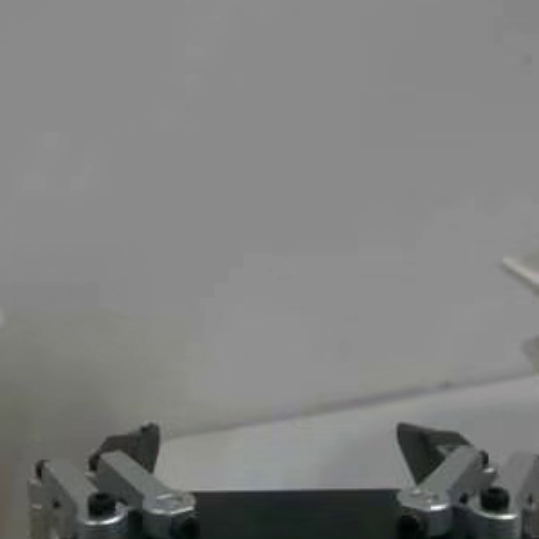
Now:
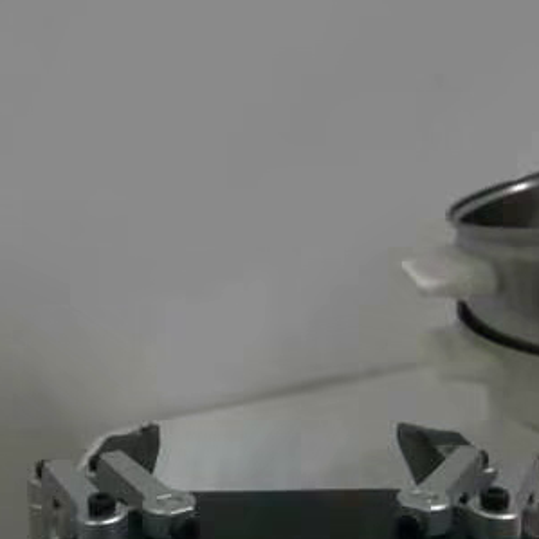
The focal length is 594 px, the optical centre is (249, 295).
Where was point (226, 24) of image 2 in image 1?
[291, 8]
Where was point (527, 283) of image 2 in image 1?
out of view
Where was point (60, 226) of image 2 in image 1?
[112, 224]
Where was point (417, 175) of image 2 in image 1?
[498, 170]
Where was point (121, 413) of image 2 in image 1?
[172, 423]
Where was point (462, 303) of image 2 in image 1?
out of view
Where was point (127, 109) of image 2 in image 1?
[184, 100]
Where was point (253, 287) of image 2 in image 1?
[315, 291]
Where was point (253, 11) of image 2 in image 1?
out of view
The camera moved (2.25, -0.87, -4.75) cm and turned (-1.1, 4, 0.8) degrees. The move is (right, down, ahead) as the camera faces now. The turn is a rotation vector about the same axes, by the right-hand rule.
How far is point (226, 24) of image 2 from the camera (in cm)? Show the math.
Same point in image 1: (291, 8)
Lens distortion: small
Without the rotation = (291, 8) rotated by (1.1, -4, -0.8) degrees = (246, -6)
Shift in y = -6 - 24 = -30 px
Pixels from centre = -6 - 295 = -301 px
Depth = (focal length * move down - pixels from centre * move ahead) / shift = (594 * (-0.87) - (-301) * (-4.75)) / (-30) = (-516.78 - 1429.75) / (-30) = -1946.53 / (-30) = 64.9 cm
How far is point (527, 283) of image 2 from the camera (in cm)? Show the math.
Same point in image 1: out of view, so can't triangulate
Depth: about 33.1 cm
